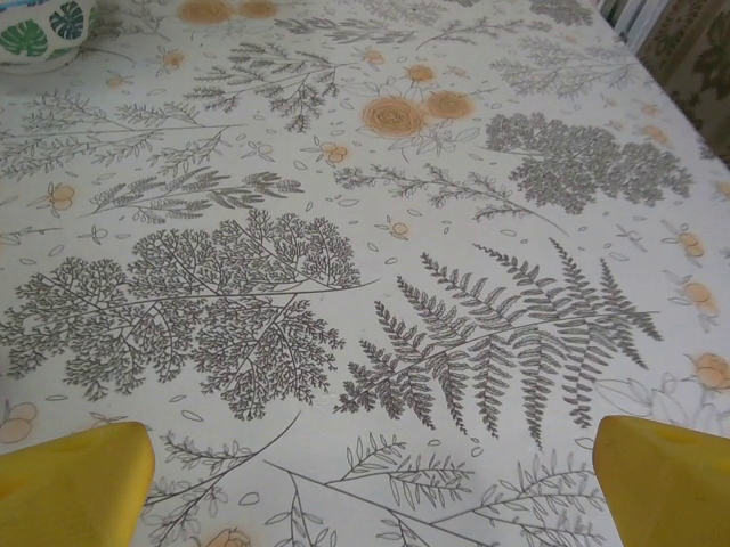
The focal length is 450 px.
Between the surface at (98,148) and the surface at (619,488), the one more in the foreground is the surface at (619,488).
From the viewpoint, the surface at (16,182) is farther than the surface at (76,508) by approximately 15.8 centimeters.
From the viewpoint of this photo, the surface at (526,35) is 36.3 centimeters away.
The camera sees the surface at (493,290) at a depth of 21.7 centimeters.
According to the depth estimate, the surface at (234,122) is 27.0 centimeters from the camera.
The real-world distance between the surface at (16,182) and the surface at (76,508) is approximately 22.5 centimeters.
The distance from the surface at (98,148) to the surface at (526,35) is 32.9 centimeters.
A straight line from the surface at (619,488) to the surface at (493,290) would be 13.6 centimeters long.
